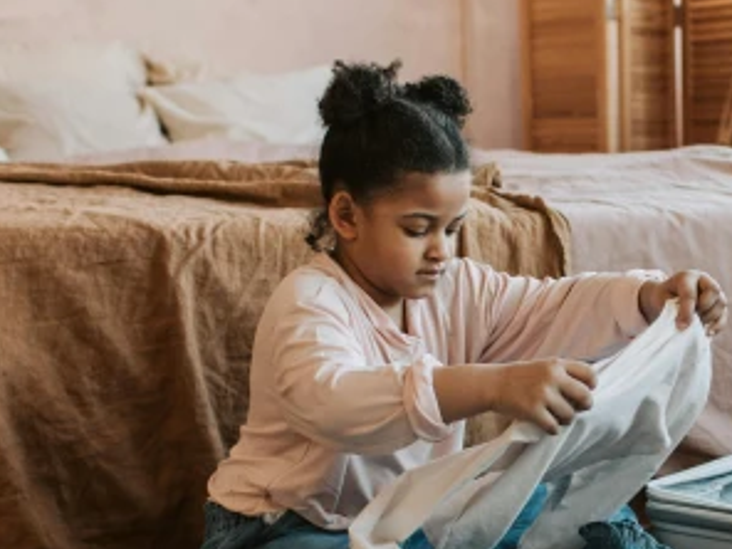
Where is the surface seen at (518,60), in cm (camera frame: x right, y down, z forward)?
(48, -67, 510)

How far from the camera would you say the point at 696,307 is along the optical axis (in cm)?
185

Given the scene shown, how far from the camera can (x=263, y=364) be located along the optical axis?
5.99 ft

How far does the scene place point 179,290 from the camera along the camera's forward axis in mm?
2223

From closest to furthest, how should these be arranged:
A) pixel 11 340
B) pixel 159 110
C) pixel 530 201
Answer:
1. pixel 11 340
2. pixel 530 201
3. pixel 159 110

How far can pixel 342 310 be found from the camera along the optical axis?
5.79 ft

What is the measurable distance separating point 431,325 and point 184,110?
231 centimetres

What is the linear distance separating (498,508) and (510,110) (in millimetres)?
3512

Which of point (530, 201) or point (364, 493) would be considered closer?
point (364, 493)

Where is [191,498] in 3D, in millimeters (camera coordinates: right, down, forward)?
(-237, 307, 2246)

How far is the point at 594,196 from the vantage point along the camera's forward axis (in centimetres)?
284

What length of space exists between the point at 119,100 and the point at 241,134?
12.5 inches

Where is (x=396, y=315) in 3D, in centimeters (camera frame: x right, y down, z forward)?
(4, 5, 187)

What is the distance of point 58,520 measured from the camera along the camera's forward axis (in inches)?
86.4

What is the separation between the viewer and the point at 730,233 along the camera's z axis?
2.71 meters

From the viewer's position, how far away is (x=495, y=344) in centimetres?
198

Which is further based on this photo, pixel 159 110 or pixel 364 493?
pixel 159 110

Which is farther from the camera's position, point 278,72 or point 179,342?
point 278,72

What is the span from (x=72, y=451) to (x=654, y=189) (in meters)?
1.26

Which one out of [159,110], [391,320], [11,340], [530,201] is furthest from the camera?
[159,110]

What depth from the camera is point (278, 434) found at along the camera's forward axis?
1.86m

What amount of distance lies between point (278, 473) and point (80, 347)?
492 millimetres

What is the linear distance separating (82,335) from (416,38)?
115 inches
